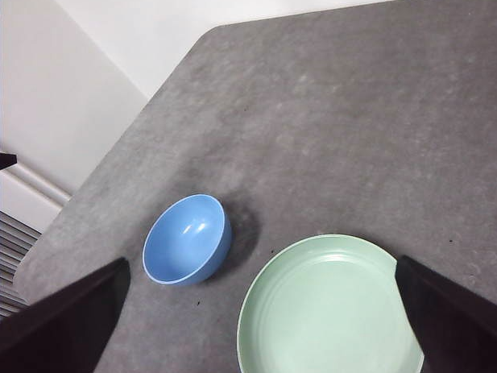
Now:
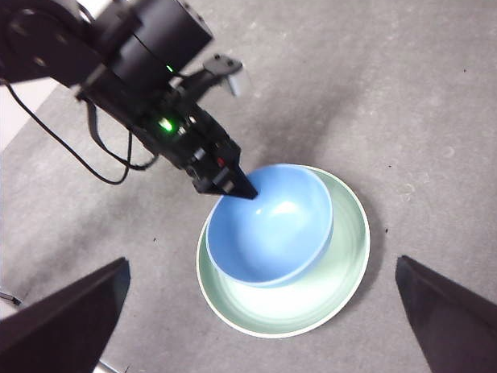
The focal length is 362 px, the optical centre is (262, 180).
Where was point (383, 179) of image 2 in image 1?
[443, 255]
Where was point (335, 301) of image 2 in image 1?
out of view
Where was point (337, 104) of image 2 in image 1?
[389, 165]
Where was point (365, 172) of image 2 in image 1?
[421, 246]
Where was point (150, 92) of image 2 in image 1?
moved
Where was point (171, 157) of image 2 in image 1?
moved
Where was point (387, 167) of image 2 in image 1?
[447, 241]
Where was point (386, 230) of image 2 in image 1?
hidden
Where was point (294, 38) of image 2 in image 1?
[344, 91]
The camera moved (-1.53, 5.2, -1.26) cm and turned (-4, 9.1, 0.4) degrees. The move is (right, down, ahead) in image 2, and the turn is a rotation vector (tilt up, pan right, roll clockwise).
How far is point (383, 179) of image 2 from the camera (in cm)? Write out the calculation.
In image 1: (443, 255)
Lens distortion: small
With the camera's turn undone = (443, 255) rotated by (4, -9.1, -0.4) degrees = (375, 224)
Parallax in y = 224 - 179 = 45 px
Pixels from centre = 224 - 180 = 44 px
Depth = (focal length × move down - pixels from centre × move ahead) / parallax = (362 × 5.2 - 44 × (-1.26)) / 45 = (1882.4 - (-55.44)) / 45 = 1937.84 / 45 = 43.1 cm
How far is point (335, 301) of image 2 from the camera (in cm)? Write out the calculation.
In image 1: out of view, so can't triangulate
Depth ≈ 36.6 cm
